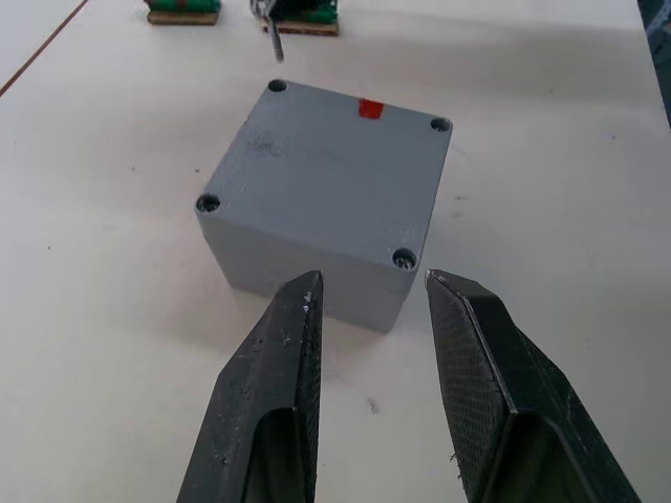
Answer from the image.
1. Estimate the distance between the camera and the surface at (x=197, y=362). In mm, please. A rough figure will do.
I'd say 158 millimeters.
2. Check whether the distance from the camera to the surface at (x=366, y=157) exceeds 60 millimeters. Yes or no?
Yes
3. what is distance of the surface at (x=453, y=343) to the camera
In mm, please. A rough figure will do.
About 80 millimeters from the camera.
